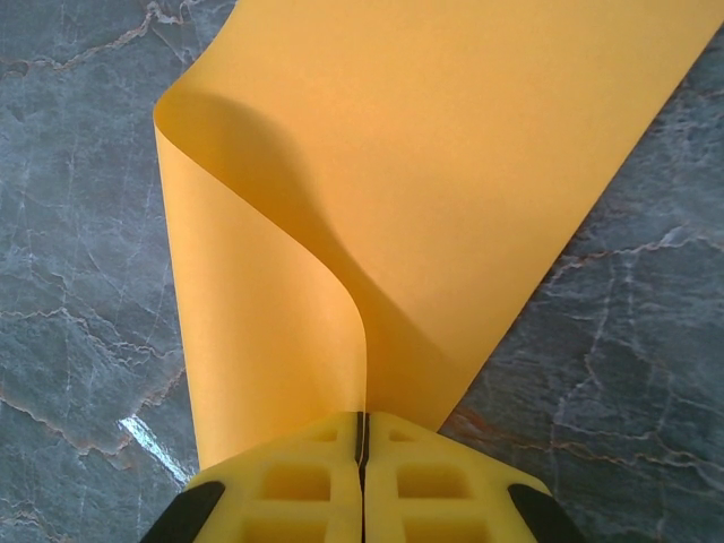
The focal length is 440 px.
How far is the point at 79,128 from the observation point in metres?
0.131

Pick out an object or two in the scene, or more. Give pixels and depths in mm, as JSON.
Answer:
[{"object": "sheet", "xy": [453, 170], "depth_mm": 86}]

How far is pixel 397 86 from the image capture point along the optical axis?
9.0 cm

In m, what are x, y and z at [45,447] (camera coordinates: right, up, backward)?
(-0.101, -0.057, -0.138)

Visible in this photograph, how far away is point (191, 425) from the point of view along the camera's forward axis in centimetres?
11.5

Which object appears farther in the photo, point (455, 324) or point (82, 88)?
point (82, 88)

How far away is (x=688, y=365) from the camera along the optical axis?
0.239 feet

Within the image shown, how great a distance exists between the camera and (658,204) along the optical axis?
0.074 m

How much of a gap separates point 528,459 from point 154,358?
96mm

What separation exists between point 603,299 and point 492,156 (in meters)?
0.033

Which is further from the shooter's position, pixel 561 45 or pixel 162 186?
pixel 162 186

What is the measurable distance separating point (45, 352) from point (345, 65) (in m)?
0.127

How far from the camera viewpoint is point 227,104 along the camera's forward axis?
10.4cm

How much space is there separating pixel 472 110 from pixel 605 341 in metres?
0.049

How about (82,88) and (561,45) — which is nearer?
(561,45)

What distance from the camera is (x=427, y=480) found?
2.76 inches

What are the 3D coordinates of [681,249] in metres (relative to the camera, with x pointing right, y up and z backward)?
(0.053, 0.003, -0.073)

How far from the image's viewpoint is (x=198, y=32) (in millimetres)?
113
